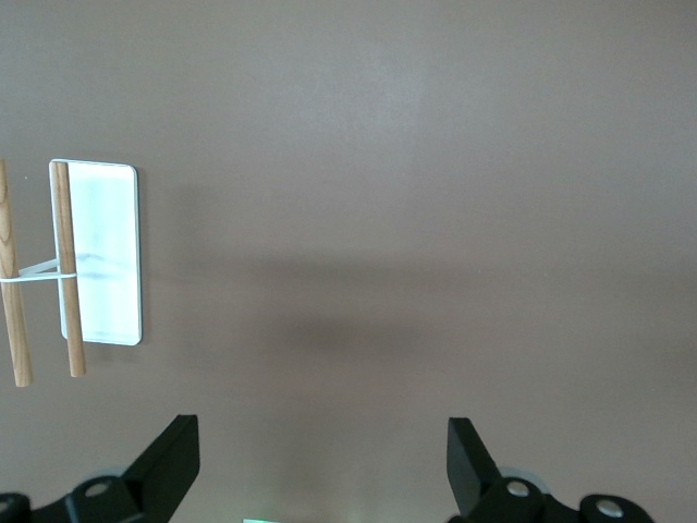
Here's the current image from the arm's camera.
Depth of point (x=527, y=398) from the viewer (inches)?
About 23.0 in from the camera.
Compared with point (x=58, y=184), is point (x=515, y=239) closer to the camera? Yes or no?
no
What is the distance between the camera and point (x=583, y=377) (inches)?
The depth is 22.6 in.
Would you say point (x=24, y=238) sits under 8.9 in away from the camera? Yes or no?
no
depth from camera for point (x=591, y=150)
Answer in inches.
It's about 19.7 in away.
So how far is point (x=58, y=184) from point (x=121, y=439) (inches)?
approx 15.5 in
i need the depth for point (x=121, y=439)
Answer in inches.
Roughly 24.4 in.
